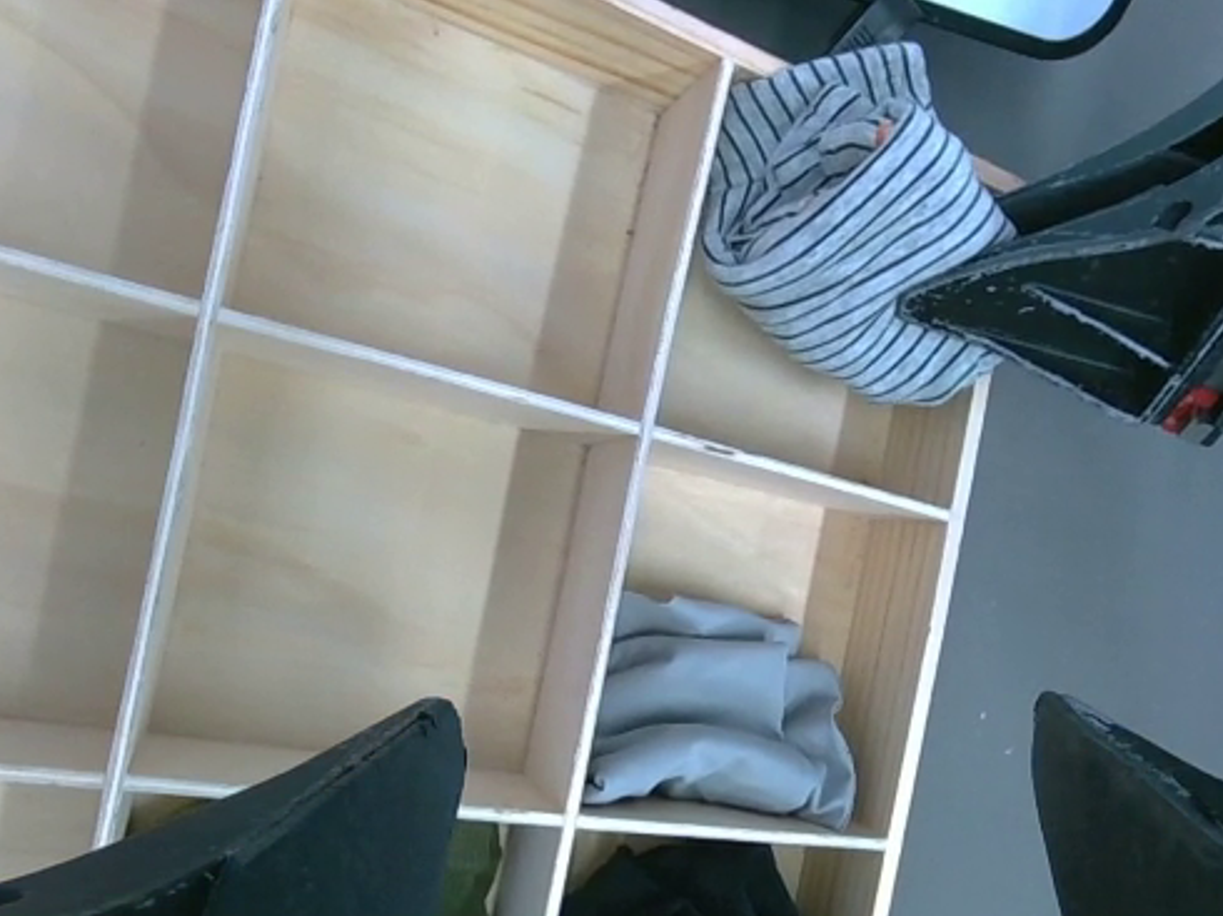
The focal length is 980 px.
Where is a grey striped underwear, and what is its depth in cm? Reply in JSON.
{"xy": [842, 193], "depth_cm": 26.1}
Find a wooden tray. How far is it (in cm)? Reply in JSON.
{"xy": [338, 368], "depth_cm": 25.3}
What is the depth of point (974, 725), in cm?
38.9
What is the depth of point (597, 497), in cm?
29.1
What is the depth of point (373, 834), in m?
0.115
